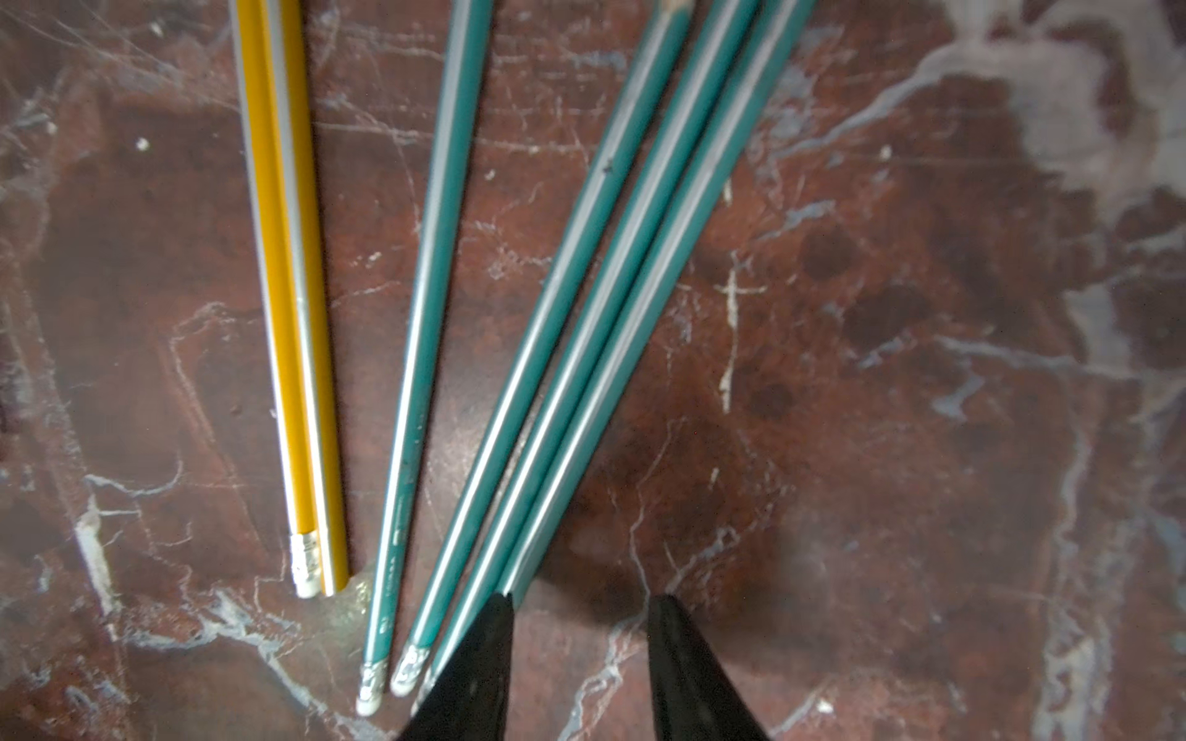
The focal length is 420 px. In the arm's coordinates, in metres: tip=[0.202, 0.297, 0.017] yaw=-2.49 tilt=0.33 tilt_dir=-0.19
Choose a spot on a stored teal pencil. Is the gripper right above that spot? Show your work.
Stored teal pencil: at (656, 55)
Going straight down, the gripper lands at: (590, 578)
Error right in the image ≈ 0.012 m
Error up in the image ≈ 0.107 m
Image right, in the arm's axes = (cos(yaw), sin(yaw)) = (cos(-2.49), sin(-2.49)) = (-0.795, -0.606)
Image up, in the arm's axes = (-sin(yaw), cos(yaw)) = (0.606, -0.795)
Move = error right * image right + error up * image up = 0.012 * (-0.795, -0.606) + 0.107 * (0.606, -0.795) = (0.055, -0.092) m
Goal = tip + move = (0.202, 0.297) + (0.055, -0.092) = (0.257, 0.205) m
Length of the move = sqrt(0.055^2 + (-0.092)^2) = 0.107 m
Lined up (within 0.02 m)? 0.107 >= 0.02, so no
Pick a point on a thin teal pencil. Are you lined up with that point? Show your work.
Thin teal pencil: at (673, 160)
Going straight down, the gripper lands at: (590, 578)
Error right in the image ≈ 0.016 m
Error up in the image ≈ 0.090 m
Image right, in the arm's axes = (cos(yaw), sin(yaw)) = (cos(-2.49), sin(-2.49)) = (-0.795, -0.606)
Image up, in the arm's axes = (-sin(yaw), cos(yaw)) = (0.606, -0.795)
Move = error right * image right + error up * image up = 0.016 * (-0.795, -0.606) + 0.090 * (0.606, -0.795) = (0.042, -0.081) m
Goal = tip + move = (0.202, 0.297) + (0.042, -0.081) = (0.244, 0.216) m
Length of the move = sqrt(0.042^2 + (-0.081)^2) = 0.091 m
Lined up (within 0.02 m)? 0.091 >= 0.02, so no
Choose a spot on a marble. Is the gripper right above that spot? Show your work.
Marble: at (887, 467)
Going straight down, the gripper lands at: (590, 578)
Error right in the image ≈ 0.062 m
Error up in the image ≈ 0.035 m
Image right, in the arm's axes = (cos(yaw), sin(yaw)) = (cos(-2.49), sin(-2.49)) = (-0.795, -0.606)
Image up, in the arm's axes = (-sin(yaw), cos(yaw)) = (0.606, -0.795)
Move = error right * image right + error up * image up = 0.062 * (-0.795, -0.606) + 0.035 * (0.606, -0.795) = (-0.028, -0.065) m
Goal = tip + move = (0.202, 0.297) + (-0.028, -0.065) = (0.174, 0.232) m
Length of the move = sqrt((-0.028)^2 + (-0.065)^2) = 0.071 m
Lined up (within 0.02 m)? 0.071 >= 0.02, so no
